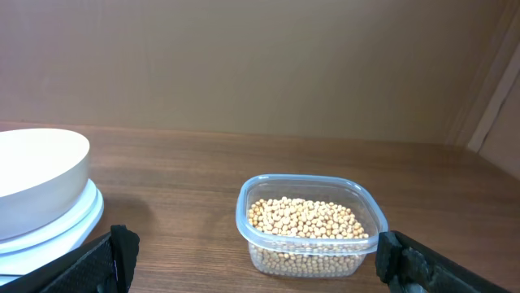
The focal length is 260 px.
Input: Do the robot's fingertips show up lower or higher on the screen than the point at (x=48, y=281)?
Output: The robot's fingertips are higher in the photo.
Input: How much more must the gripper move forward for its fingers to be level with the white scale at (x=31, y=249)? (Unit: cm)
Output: 13.0 cm forward.
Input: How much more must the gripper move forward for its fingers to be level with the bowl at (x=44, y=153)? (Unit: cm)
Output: 24.5 cm forward.
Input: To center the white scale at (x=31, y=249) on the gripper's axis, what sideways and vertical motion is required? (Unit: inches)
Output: You'd move 9.4 in to the left and 5.6 in down.
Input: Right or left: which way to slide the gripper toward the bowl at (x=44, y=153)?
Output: From what I can see, left.
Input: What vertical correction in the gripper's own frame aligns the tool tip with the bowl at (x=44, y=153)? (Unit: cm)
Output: For the arm to point straight at the bowl at (x=44, y=153), its up/down shift in the end effector's frame is 8.6 cm down.
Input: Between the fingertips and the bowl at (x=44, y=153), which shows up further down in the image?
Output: The fingertips are further down in the image.
